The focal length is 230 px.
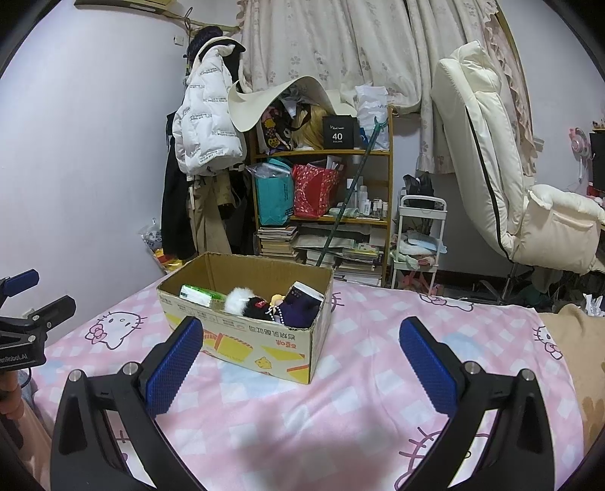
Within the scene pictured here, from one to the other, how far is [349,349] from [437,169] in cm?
107.0

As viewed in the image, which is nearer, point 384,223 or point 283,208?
point 384,223

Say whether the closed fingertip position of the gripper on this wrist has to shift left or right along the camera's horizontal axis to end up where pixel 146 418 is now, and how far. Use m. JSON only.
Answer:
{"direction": "left", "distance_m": 0.044}

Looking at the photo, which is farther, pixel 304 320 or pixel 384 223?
pixel 384 223

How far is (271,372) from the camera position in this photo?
29.1 centimetres

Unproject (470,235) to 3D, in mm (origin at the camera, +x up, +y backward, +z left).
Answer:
(88, -1108, -997)

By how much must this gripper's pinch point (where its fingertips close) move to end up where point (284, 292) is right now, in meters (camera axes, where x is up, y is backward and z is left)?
(-0.036, -0.271, 0.030)

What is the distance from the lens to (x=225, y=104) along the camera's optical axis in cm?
87.5

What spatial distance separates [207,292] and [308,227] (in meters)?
0.953

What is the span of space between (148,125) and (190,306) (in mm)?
1332

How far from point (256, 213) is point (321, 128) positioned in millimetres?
548

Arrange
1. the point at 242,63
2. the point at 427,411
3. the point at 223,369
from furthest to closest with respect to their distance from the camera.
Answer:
1. the point at 242,63
2. the point at 223,369
3. the point at 427,411

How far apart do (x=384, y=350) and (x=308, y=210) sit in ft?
2.878

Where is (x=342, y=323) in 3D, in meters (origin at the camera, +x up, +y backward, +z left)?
(-0.131, -0.401, -0.074)

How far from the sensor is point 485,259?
1114mm

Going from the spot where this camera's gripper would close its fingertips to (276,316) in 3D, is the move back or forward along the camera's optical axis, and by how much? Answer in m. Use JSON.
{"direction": "forward", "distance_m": 0.144}

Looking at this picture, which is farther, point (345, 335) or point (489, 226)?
point (489, 226)

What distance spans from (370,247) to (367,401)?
95.9 cm

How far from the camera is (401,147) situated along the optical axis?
110.4 cm

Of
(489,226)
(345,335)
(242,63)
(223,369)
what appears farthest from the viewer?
(242,63)

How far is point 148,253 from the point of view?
1.179m

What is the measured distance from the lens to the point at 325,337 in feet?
1.208

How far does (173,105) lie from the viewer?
3.667ft

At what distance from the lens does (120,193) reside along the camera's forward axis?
958mm

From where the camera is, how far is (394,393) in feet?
0.834

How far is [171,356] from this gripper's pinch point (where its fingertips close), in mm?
76

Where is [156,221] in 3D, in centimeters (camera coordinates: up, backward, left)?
(17.0, -117.8, 85.1)
